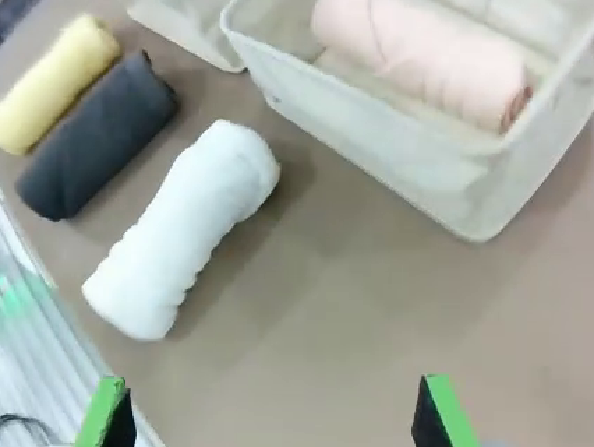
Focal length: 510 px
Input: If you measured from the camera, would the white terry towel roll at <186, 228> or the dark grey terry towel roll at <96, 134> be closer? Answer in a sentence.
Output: Of the white terry towel roll at <186, 228> and the dark grey terry towel roll at <96, 134>, the shallower in depth is the white terry towel roll.
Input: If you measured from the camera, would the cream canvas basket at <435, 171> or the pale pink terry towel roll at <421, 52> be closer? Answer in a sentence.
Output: Of the cream canvas basket at <435, 171> and the pale pink terry towel roll at <421, 52>, the shallower in depth is the cream canvas basket.
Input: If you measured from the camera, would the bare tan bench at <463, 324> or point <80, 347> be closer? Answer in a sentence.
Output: Of the bare tan bench at <463, 324> and point <80, 347>, the shallower in depth is the bare tan bench at <463, 324>.
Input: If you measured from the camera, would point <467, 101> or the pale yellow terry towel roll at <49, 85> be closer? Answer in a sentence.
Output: Of point <467, 101> and the pale yellow terry towel roll at <49, 85>, the shallower in depth is point <467, 101>.
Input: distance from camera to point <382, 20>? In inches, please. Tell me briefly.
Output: From the lens, point <382, 20> is about 17.0 in away.
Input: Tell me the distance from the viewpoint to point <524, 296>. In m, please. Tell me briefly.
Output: The distance from the camera to point <524, 296> is 0.371 m.
